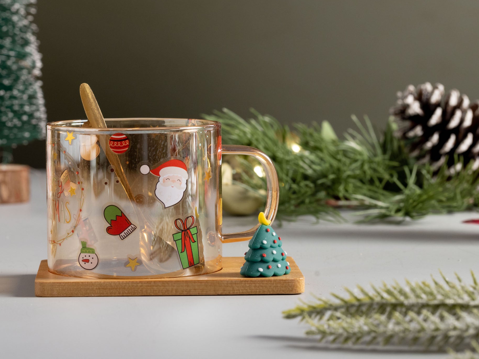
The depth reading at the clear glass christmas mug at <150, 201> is 644 millimeters.
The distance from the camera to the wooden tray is 650 millimeters.
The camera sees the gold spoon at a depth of 644 millimeters.
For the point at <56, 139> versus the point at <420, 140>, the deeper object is the point at <420, 140>.
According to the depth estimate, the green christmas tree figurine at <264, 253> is 659 millimeters from the camera.
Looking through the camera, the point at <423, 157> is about 957 millimeters away.
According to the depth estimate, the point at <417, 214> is 896 millimeters from the camera.
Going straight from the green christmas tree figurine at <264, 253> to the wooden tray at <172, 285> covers 52 millimeters.
